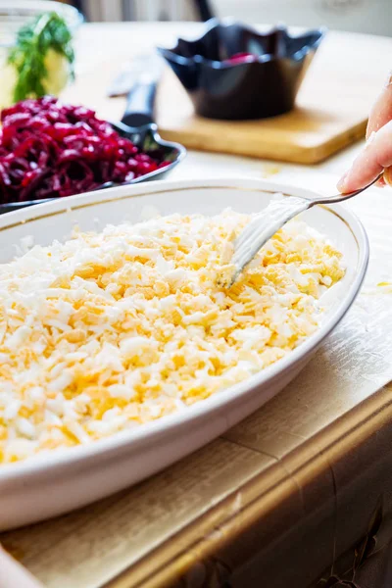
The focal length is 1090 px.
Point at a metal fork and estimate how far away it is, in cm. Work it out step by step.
Location: (274, 224)
Edge pixels: (231, 258), (382, 173)
Apparent size = √((382 − 231)² + (258 − 173)²) = 173 px
True size ≈ 10.0 cm
Distance from the camera = focal length × true size ÷ apparent size = 1090 × 10.0 ÷ 173 = 63.0 cm
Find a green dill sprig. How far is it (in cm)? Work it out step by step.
Location: (37, 53)
Edge pixels: (16, 101), (57, 14)
Apparent size = √((57 − 16)² + (101 − 14)²) = 96 px
True size ≈ 8.3 cm
Distance from the camera = focal length × true size ÷ apparent size = 1090 × 8.3 ÷ 96 = 94.2 cm
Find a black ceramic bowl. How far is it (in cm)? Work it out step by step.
Location: (242, 72)
Edge pixels: (175, 73), (309, 64)
Apparent size = √((309 − 175)² + (73 − 64)²) = 134 px
True size ≈ 11.6 cm
Distance from the camera = focal length × true size ÷ apparent size = 1090 × 11.6 ÷ 134 = 94.4 cm
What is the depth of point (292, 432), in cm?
58.2
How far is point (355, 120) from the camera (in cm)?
93.4
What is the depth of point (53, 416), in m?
0.552
